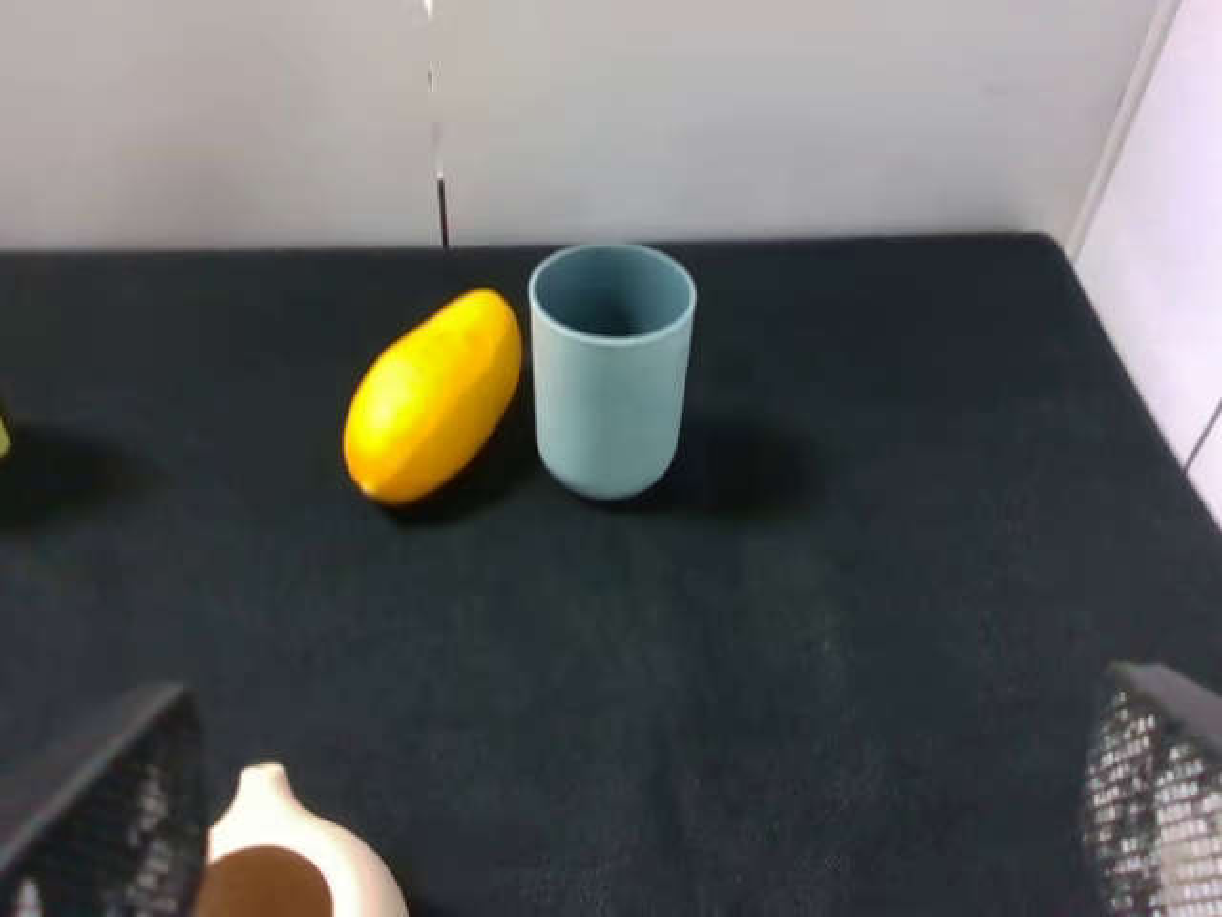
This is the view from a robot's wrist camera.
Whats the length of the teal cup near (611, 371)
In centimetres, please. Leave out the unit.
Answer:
11.6
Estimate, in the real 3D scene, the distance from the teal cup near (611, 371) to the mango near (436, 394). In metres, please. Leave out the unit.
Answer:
0.088
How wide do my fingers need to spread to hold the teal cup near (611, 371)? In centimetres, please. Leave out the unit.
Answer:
6.6
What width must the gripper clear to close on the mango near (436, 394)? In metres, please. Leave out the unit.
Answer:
0.062
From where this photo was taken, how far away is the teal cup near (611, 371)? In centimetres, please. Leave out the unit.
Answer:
47.8
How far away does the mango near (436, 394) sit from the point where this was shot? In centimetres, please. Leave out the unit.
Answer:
51.7
